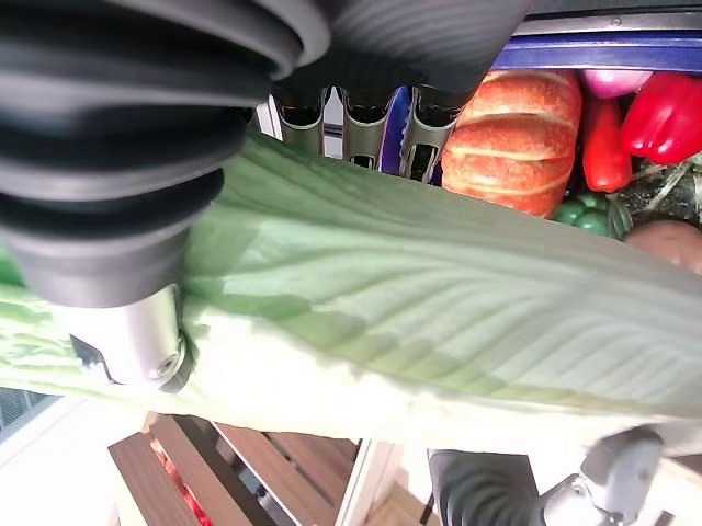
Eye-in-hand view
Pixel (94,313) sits 6.3 centimetres from the camera.
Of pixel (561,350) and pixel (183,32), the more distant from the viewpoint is pixel (561,350).
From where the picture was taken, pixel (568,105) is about 34.6 centimetres away.
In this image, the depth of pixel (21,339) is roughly 8.7 centimetres.
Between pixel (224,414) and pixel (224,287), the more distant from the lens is pixel (224,414).
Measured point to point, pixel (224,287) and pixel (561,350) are 9.5 centimetres apart.
